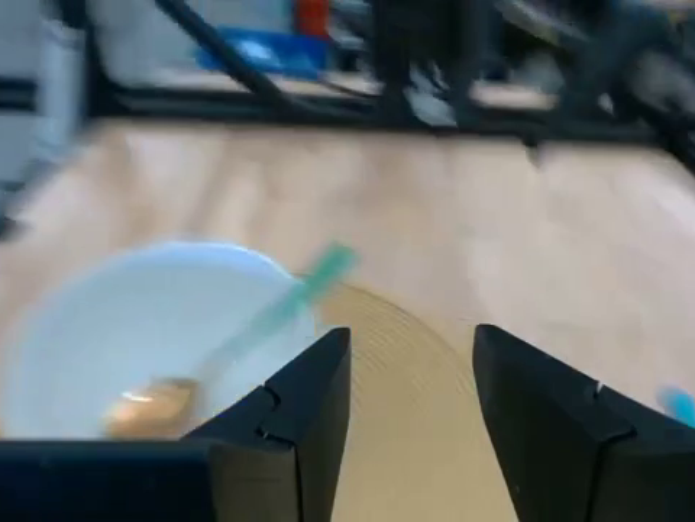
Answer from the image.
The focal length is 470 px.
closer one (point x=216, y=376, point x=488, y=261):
point x=216, y=376
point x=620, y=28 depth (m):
0.197
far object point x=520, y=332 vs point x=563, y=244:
point x=563, y=244
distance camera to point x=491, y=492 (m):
0.255
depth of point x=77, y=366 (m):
0.269
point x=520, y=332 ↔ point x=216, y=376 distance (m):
0.218
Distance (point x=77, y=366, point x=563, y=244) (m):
0.395
